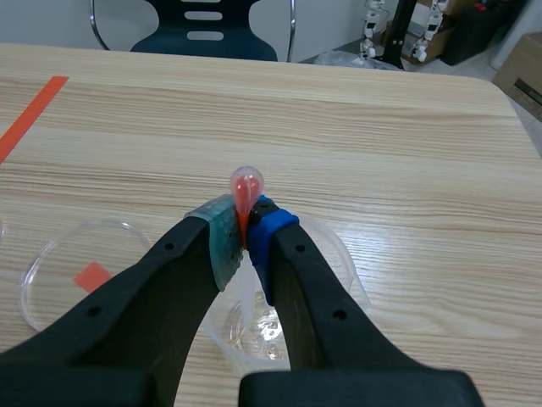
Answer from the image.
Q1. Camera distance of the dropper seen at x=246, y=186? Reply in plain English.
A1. The depth of the dropper seen at x=246, y=186 is 4.5 in.

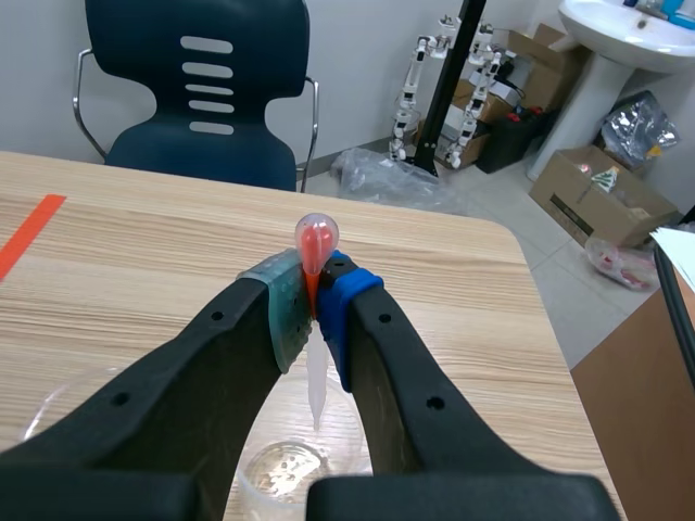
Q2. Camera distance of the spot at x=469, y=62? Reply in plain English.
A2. The depth of the spot at x=469, y=62 is 66.3 in.

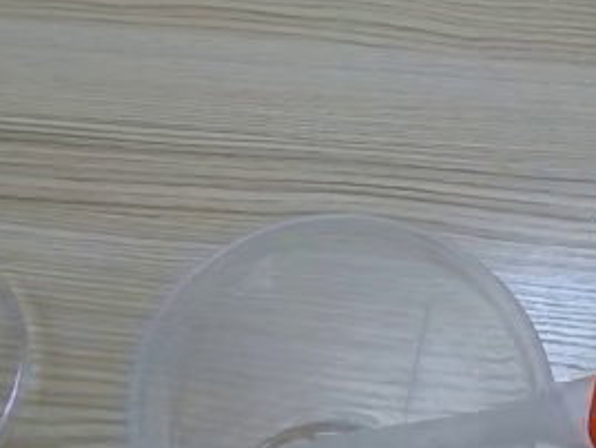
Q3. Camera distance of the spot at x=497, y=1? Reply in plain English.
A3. The depth of the spot at x=497, y=1 is 13.4 in.

